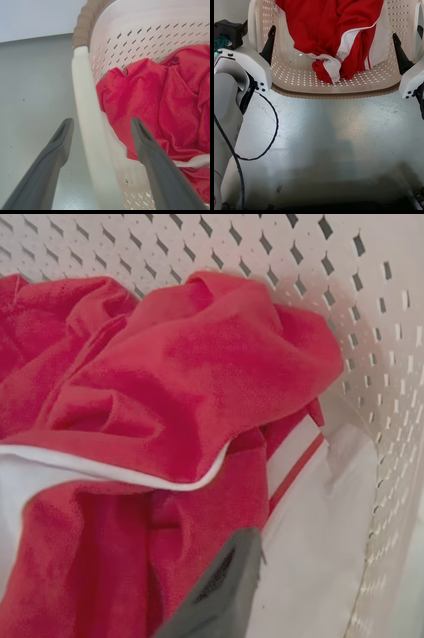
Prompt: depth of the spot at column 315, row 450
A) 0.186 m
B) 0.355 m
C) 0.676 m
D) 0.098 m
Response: A) 0.186 m

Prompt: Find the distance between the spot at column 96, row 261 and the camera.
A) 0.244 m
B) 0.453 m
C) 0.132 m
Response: A) 0.244 m

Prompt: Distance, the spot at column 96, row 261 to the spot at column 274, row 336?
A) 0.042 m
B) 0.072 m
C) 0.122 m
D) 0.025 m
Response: C) 0.122 m

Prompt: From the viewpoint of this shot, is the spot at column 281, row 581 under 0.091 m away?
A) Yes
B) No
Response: B) No

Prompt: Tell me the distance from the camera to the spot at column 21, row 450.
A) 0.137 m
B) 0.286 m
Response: A) 0.137 m

